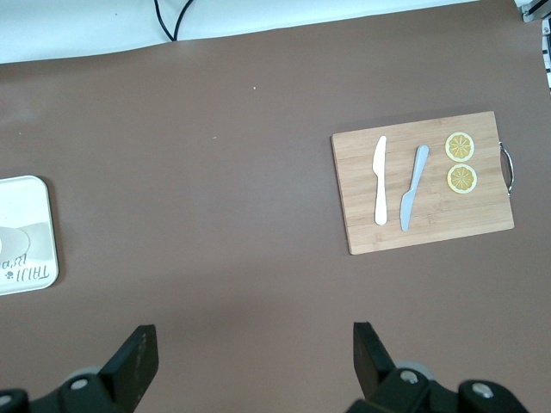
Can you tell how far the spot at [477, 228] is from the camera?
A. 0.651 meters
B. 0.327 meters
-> A.
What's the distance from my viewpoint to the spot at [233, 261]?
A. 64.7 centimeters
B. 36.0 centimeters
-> A.
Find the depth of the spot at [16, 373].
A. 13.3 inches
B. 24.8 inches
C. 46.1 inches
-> B.
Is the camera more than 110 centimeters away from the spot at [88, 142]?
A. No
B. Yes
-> A.
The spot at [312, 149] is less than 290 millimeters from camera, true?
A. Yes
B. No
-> B.
